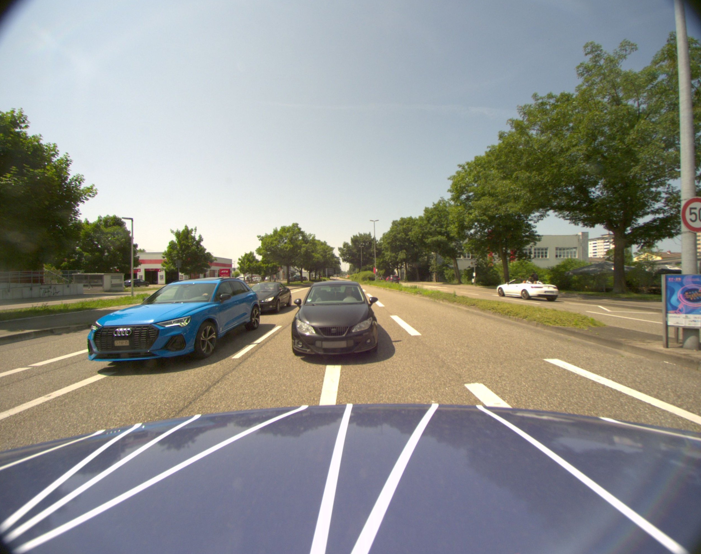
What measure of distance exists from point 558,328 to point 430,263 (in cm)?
5713

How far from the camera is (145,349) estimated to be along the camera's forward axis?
4.11m

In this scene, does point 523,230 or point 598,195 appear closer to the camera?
point 598,195

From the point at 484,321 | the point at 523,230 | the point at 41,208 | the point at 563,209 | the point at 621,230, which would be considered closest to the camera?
the point at 484,321

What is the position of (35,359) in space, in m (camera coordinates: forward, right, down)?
(5.88, -7.38, 1.92)

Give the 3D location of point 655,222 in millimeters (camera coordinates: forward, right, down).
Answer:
(15071, 18030, -3228)

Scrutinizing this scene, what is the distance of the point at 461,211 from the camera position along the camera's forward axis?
26150mm

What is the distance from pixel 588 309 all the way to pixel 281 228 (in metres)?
42.1

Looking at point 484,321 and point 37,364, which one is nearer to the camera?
point 37,364

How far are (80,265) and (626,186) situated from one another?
158 feet

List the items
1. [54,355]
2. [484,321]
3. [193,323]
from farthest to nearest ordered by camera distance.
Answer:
[484,321] > [54,355] > [193,323]

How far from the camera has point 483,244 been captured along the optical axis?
1210 inches

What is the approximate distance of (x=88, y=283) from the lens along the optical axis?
23.3 metres

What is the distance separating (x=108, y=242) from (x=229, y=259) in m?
46.6

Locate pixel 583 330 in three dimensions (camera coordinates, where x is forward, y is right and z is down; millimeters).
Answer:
(6121, 5604, 1293)

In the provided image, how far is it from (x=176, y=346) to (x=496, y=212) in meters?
23.8

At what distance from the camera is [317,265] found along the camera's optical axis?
64.7 meters

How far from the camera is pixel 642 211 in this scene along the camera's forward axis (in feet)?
55.5

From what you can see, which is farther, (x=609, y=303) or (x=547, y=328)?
(x=609, y=303)

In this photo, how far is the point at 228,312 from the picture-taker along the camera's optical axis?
20.0ft

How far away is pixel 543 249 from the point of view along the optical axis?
70.1 m

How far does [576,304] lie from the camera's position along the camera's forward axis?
15.2 m

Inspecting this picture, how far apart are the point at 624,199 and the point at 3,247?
2967 centimetres
